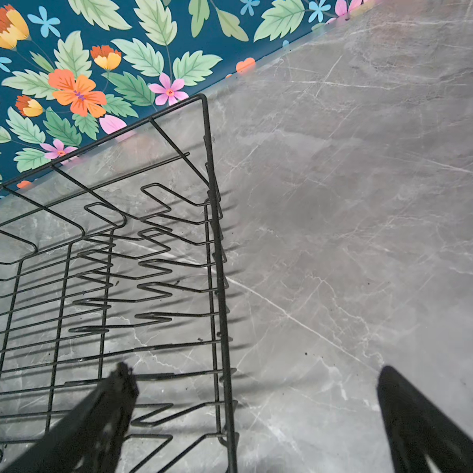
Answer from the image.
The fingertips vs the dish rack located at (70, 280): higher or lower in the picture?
In the picture, the fingertips appear lower than the dish rack located at (70, 280).

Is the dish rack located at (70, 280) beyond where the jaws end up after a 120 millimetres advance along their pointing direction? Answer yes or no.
yes

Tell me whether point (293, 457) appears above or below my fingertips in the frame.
Point (293, 457) appears below the fingertips in the frame.

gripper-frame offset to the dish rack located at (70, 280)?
Move 271 millimetres left, 157 millimetres down and 264 millimetres forward.

